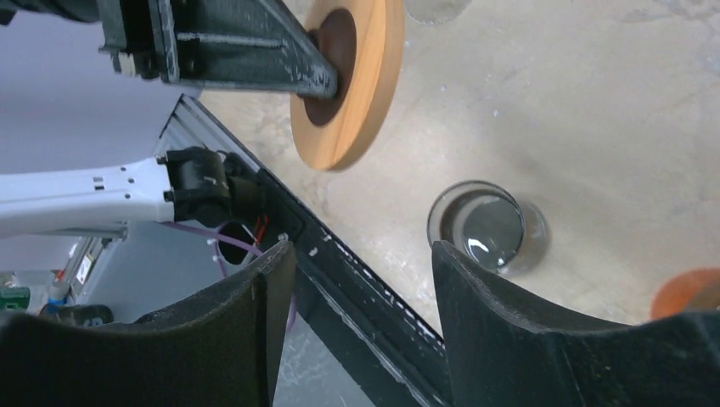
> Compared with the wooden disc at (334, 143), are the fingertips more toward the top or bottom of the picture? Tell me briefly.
The fingertips are closer to the bottom edge than the wooden disc at (334, 143).
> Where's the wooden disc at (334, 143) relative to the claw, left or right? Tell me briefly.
Left.
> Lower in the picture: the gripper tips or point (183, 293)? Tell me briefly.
In the picture, point (183, 293) appears lower than the gripper tips.
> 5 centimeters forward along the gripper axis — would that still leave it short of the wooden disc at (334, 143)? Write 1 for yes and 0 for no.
1
